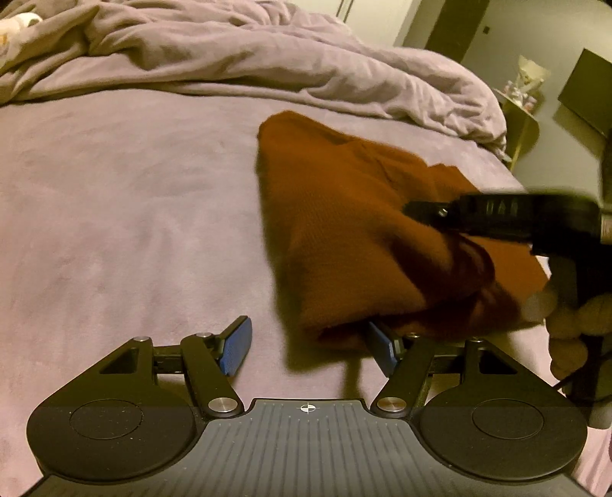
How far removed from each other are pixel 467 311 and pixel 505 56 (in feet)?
9.444

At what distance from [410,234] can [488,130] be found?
683 mm

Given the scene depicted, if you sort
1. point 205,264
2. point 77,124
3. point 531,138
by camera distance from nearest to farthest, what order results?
point 205,264, point 77,124, point 531,138

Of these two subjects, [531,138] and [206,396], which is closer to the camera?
[206,396]

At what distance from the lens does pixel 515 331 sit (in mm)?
210

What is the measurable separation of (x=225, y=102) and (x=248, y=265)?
0.314 meters

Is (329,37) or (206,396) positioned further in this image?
(329,37)

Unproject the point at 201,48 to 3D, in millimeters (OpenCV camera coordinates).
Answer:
(-177, -341, 363)

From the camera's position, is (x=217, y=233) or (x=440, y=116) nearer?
(x=217, y=233)

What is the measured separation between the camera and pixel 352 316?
12.7cm

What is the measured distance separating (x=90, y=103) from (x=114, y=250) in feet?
1.088

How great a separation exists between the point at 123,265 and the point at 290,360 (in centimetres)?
12.7

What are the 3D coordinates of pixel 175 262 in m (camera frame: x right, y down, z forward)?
(-0.089, 0.006, 0.179)

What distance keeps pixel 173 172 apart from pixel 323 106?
1.049ft

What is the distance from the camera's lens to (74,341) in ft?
0.393

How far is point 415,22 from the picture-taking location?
257.8cm

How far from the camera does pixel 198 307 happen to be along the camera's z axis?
0.162m

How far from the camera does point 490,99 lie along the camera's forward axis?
59.7 cm

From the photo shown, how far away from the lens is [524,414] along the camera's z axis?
0.045m

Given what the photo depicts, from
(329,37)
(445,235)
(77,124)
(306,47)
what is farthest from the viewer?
(329,37)

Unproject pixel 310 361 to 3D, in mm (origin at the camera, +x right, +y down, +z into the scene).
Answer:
(2, 61, 153)

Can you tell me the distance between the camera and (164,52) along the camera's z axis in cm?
34.6

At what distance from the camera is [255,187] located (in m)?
0.255
